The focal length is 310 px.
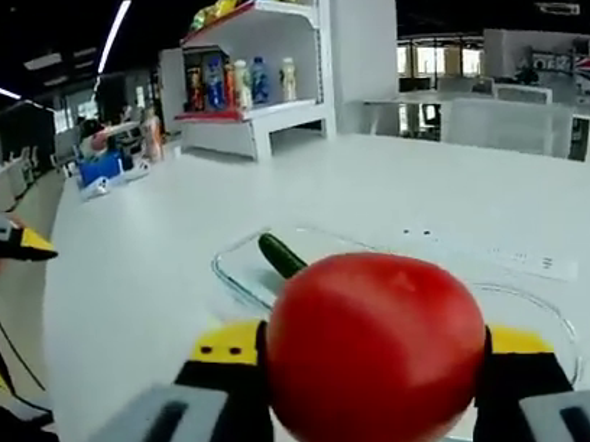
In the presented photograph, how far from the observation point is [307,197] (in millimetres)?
665

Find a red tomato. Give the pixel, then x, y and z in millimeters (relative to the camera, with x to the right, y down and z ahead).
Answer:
[373, 356], at (17, 32, 65)

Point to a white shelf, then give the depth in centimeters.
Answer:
[274,49], 115.1 centimeters

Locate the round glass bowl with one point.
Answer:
(531, 324)

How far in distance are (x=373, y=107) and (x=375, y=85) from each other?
1.047 feet

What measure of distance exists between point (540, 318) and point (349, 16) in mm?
2960

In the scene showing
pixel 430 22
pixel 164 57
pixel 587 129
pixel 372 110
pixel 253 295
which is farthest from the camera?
pixel 164 57

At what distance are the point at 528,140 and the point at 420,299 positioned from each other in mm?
991

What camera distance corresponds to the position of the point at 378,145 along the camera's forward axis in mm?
1002

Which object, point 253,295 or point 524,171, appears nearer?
point 253,295

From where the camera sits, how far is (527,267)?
31.4 cm

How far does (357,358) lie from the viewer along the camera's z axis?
66 millimetres

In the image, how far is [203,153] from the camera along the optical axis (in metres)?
1.289

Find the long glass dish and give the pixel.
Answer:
(249, 270)

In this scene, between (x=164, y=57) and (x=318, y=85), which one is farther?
(x=164, y=57)

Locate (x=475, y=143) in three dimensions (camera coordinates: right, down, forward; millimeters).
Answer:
(611, -260, 888)

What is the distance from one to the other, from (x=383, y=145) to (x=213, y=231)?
26.84 inches

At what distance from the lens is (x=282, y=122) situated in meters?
1.019

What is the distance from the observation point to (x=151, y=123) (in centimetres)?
121.0

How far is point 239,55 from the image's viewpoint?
1.307 m

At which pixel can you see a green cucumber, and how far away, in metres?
[282, 254], 0.381 metres

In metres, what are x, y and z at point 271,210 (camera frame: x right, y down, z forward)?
(-0.050, -0.022, 0.631)
